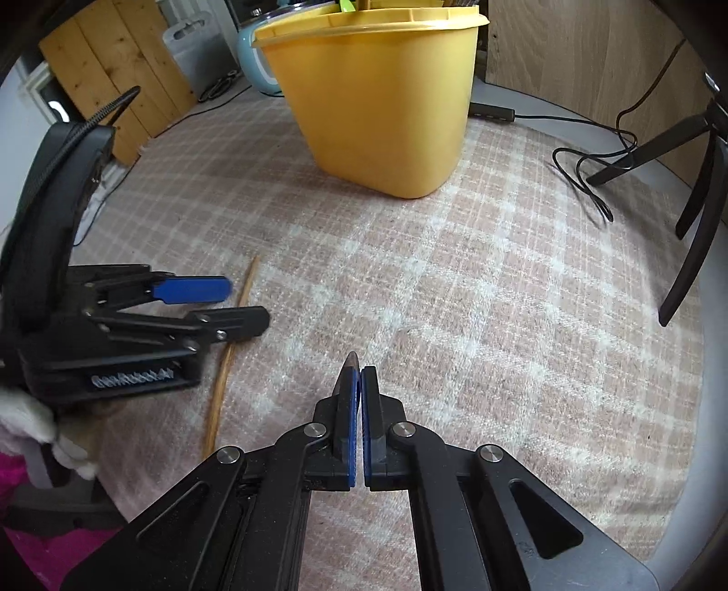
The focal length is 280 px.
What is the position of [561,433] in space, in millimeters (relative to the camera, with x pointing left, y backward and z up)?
(-118, -119, -77)

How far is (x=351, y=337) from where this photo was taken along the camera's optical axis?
0.17 metres

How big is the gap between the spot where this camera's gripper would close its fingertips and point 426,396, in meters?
0.04

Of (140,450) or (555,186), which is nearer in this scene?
(140,450)

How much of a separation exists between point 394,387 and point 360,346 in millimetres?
32

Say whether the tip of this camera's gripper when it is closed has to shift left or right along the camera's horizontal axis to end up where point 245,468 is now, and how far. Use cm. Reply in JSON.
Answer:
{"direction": "left", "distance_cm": 3.3}

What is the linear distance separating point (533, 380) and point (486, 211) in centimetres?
12.6

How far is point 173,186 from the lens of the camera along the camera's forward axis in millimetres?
289

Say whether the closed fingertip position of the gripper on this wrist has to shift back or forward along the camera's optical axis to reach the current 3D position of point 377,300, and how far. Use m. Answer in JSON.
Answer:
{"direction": "forward", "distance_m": 0.045}

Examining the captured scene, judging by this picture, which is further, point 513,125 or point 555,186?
point 513,125

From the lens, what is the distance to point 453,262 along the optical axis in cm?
17.6

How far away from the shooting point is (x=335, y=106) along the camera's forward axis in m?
0.14

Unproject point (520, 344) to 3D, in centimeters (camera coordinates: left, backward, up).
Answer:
(-9.6, -14.7, -2.5)

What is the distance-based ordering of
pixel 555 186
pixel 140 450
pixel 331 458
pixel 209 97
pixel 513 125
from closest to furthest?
1. pixel 331 458
2. pixel 140 450
3. pixel 555 186
4. pixel 513 125
5. pixel 209 97

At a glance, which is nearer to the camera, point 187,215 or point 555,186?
point 555,186

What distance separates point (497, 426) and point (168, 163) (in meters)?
0.52

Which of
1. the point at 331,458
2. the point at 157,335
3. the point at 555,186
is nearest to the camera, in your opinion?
the point at 331,458

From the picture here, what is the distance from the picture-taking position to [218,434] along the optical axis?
0.15 metres

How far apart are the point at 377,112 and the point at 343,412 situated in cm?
15.5

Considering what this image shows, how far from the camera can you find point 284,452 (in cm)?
6.7

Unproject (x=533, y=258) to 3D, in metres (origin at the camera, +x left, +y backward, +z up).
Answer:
(-0.121, -0.167, 0.031)

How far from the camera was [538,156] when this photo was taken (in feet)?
0.68

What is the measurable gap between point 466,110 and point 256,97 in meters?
0.39

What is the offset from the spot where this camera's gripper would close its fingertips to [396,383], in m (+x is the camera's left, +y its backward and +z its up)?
(-0.019, -0.023, -0.009)

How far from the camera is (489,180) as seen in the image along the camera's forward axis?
20.1 cm

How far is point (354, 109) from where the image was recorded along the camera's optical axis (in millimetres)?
140

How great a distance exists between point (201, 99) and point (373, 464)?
0.76 meters
